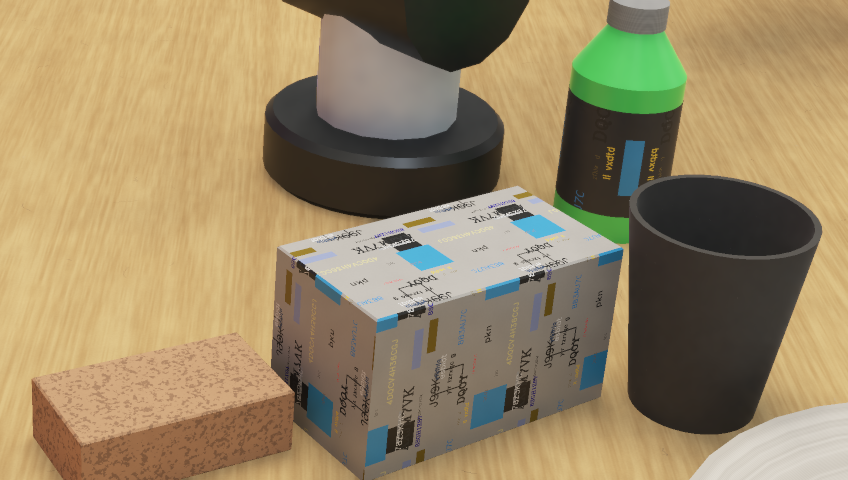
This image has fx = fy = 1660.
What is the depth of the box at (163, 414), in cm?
64.6
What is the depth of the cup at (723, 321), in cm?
71.3
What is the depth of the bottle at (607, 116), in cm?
83.7
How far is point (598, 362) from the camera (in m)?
0.707
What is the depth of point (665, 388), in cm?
69.3
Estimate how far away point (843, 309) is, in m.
0.812
